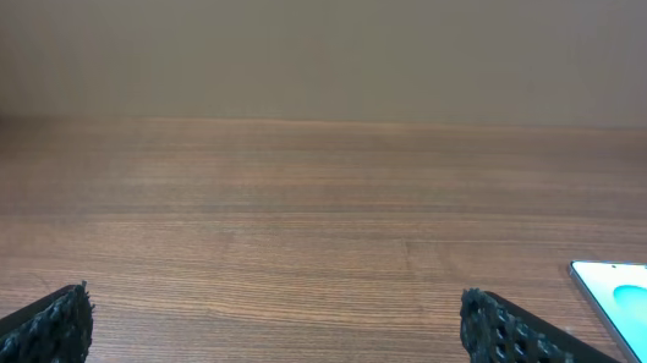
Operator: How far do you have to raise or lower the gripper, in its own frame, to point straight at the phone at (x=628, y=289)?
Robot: Down by 15.2 centimetres.
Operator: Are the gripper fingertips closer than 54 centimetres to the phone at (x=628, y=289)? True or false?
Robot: True.
